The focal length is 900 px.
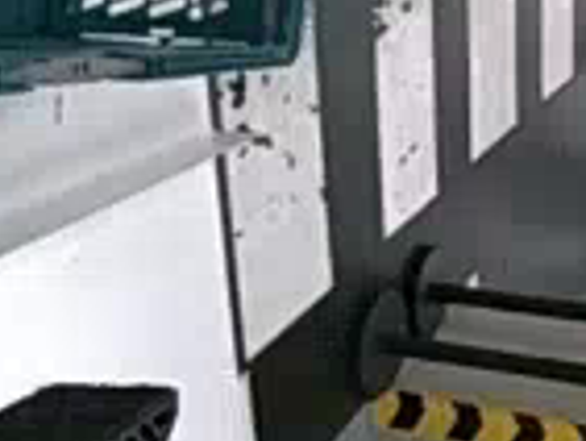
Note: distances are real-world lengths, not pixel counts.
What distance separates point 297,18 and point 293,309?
193.3cm

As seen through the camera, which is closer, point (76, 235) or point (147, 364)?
point (76, 235)

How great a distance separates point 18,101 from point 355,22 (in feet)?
6.505

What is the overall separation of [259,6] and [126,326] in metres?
0.270

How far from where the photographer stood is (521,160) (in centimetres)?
392.6

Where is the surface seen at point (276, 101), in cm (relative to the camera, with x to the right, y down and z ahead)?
(-3.3, -28.2, 218.5)

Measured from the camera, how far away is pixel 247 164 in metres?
2.113

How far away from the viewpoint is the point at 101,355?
64.6 cm

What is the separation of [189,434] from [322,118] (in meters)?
1.693

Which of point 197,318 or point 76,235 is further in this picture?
point 197,318

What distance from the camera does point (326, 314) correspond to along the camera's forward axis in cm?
253.3

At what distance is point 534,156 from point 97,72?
3899 millimetres

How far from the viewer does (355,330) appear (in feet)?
8.896

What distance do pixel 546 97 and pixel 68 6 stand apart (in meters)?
3.871

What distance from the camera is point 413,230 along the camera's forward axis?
9.780ft

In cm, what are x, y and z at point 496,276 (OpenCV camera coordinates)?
(86.3, 24.4, 381.0)

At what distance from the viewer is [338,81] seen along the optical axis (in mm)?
2412

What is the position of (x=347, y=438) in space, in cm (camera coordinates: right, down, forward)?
(17.1, 63.4, 275.7)

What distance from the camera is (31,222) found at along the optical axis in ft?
1.812

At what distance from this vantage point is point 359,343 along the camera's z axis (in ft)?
8.819
